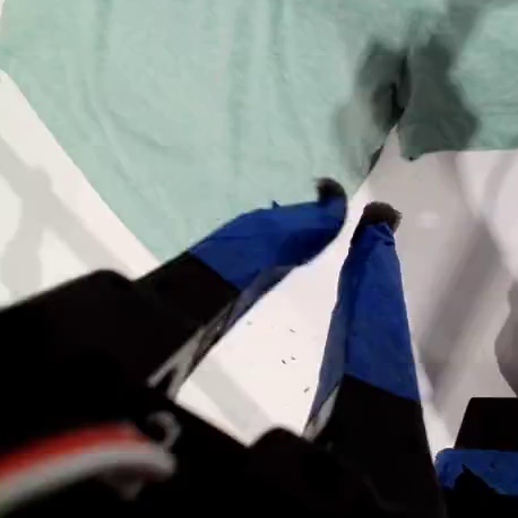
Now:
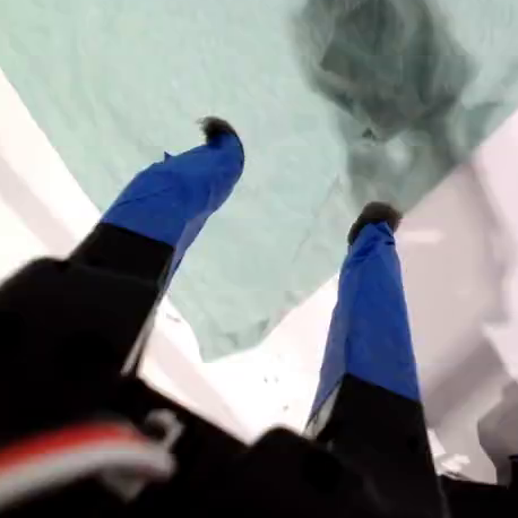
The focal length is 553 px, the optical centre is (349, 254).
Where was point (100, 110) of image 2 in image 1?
[117, 113]
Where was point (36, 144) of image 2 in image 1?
[71, 161]
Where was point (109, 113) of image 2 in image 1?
[124, 113]
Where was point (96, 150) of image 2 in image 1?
[117, 152]
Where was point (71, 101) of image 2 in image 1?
[96, 111]
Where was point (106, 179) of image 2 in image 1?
[127, 178]
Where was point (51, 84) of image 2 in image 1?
[80, 101]
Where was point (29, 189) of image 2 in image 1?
[67, 208]
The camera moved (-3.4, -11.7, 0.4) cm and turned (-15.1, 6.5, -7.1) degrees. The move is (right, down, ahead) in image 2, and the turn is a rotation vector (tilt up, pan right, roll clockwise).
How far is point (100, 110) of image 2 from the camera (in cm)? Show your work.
Same point in image 1: (117, 113)
Lens distortion: small
Without the rotation = (117, 113) rotated by (15.1, -6.5, 7.1) degrees = (37, -111)
Shift in y = -111 - 110 = -221 px
Pixels from centre = -111 - 254 = -365 px
Depth = (focal length * move down - pixels from centre * move ahead) / shift = (553 * (-11.7) - (-365) * 0.4) / (-221) = (-6470.1 - (-146)) / (-221) = -6324.1 / (-221) = 28.6 cm
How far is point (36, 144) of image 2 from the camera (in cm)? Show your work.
Same point in image 1: (71, 161)
Lens distortion: small
Without the rotation = (71, 161) rotated by (15.1, -6.5, 7.1) degrees = (-20, -58)
Shift in y = -58 - 144 = -202 px
Pixels from centre = -58 - 254 = -312 px
Depth = (focal length * move down - pixels from centre * move ahead) / shift = (553 * (-11.7) - (-312) * 0.4) / (-202) = (-6470.1 - (-124.8)) / (-202) = -6345.3 / (-202) = 31.4 cm
